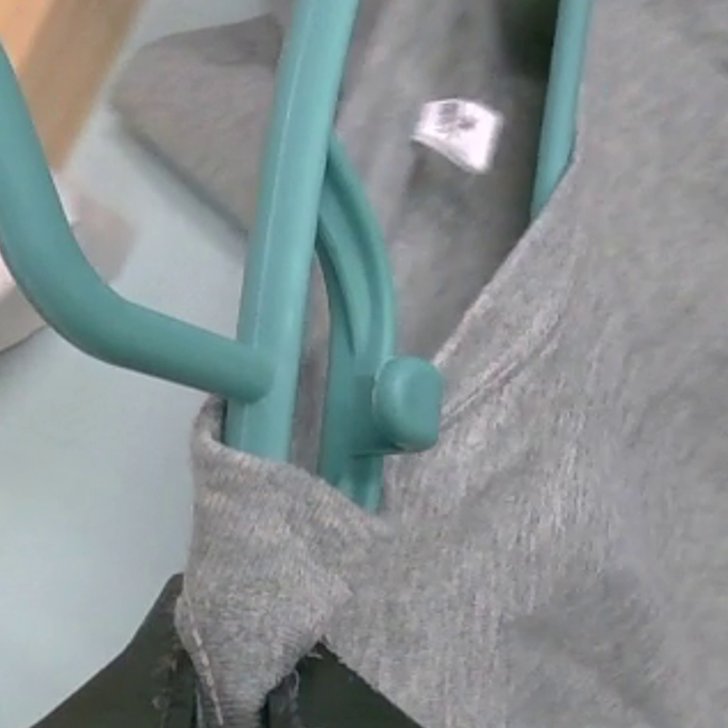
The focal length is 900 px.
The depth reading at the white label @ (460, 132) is 0.19 meters.
